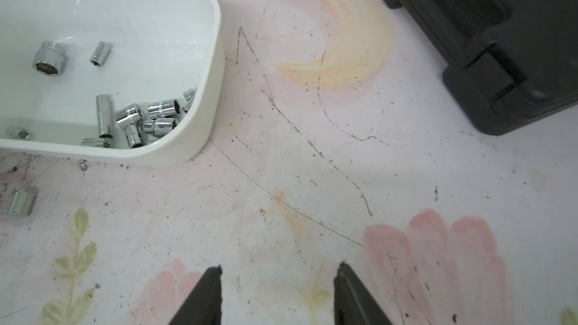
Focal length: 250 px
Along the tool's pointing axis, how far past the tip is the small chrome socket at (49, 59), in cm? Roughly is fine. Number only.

22

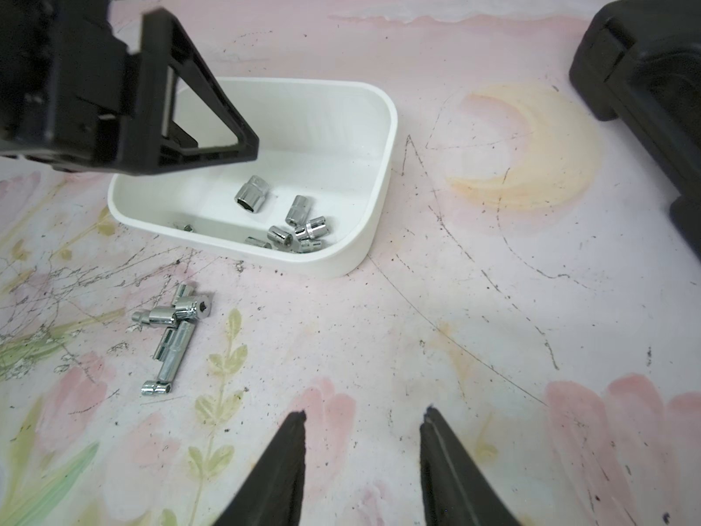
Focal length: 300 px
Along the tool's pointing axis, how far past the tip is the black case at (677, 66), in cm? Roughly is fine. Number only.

20

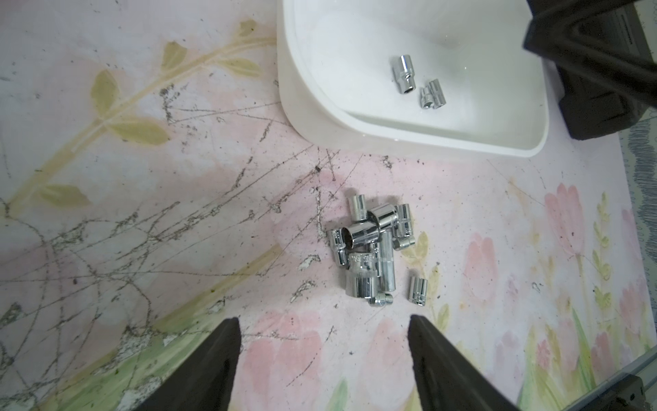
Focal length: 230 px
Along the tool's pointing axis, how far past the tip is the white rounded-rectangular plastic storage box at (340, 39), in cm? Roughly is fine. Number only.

17

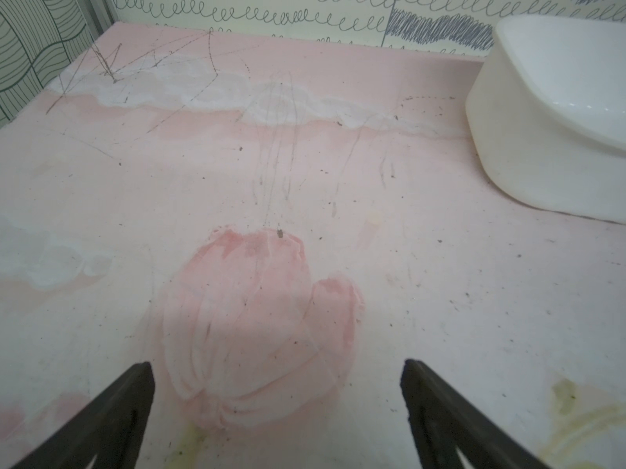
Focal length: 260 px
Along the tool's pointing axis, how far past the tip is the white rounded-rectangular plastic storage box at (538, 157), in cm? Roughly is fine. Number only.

10

